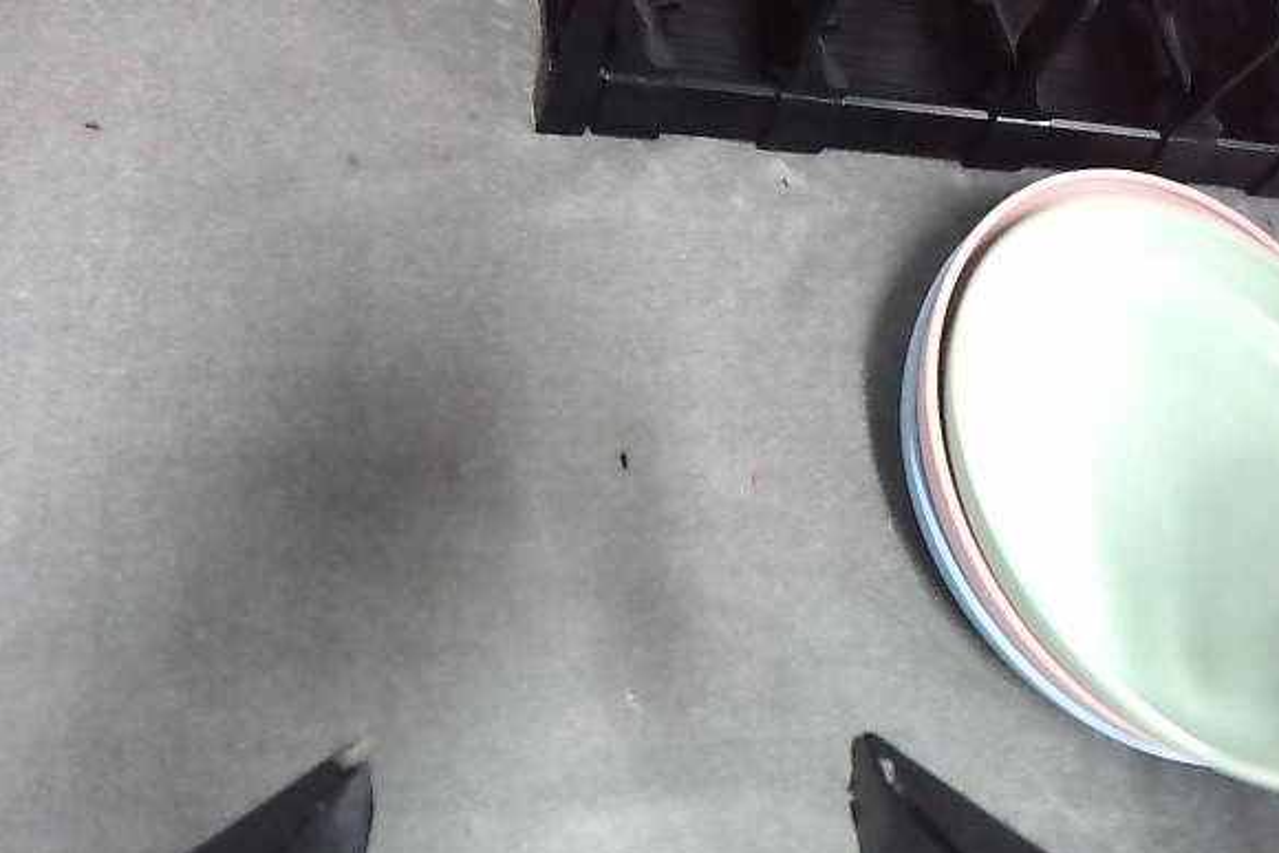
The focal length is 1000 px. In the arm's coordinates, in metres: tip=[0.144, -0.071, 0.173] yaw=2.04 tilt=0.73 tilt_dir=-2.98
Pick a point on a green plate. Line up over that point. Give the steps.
Green plate: at (1123, 380)
Spot straight below the gripper: (466, 828)
Error right in the image ≈ 0.226 m
Error up in the image ≈ 0.156 m
Image right, in the arm's axes = (cos(yaw), sin(yaw)) = (cos(2.04), sin(2.04)) = (-0.452, 0.892)
Image up, in the arm's axes = (-sin(yaw), cos(yaw)) = (-0.892, -0.452)
Move = error right × image right + error up × image up = 0.226 × (-0.452, 0.892) + 0.156 × (-0.892, -0.452) = (-0.241, 0.131) m
Target = tip + move = (0.144, -0.071) + (-0.241, 0.131) = (-0.097, 0.060) m
Length of the move = √((-0.241)² + 0.131²) = 0.274 m
Lined up before moving (within 0.02 m)? 0.274 ≥ 0.02, so no
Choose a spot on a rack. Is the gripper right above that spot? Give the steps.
Rack: at (1183, 89)
Spot straight below the gripper: (466, 828)
Error right in the image ≈ 0.244 m
Error up in the image ≈ 0.260 m
Image right, in the arm's axes = (cos(yaw), sin(yaw)) = (cos(2.04), sin(2.04)) = (-0.452, 0.892)
Image up, in the arm's axes = (-sin(yaw), cos(yaw)) = (-0.892, -0.452)
Move = error right × image right + error up × image up = 0.244 × (-0.452, 0.892) + 0.260 × (-0.892, -0.452) = (-0.342, 0.100) m
Target = tip + move = (0.144, -0.071) + (-0.342, 0.100) = (-0.198, 0.029) m
Length of the move = √((-0.342)² + 0.100²) = 0.356 m
Lined up (within 0.02 m)? 0.356 ≥ 0.02, so no
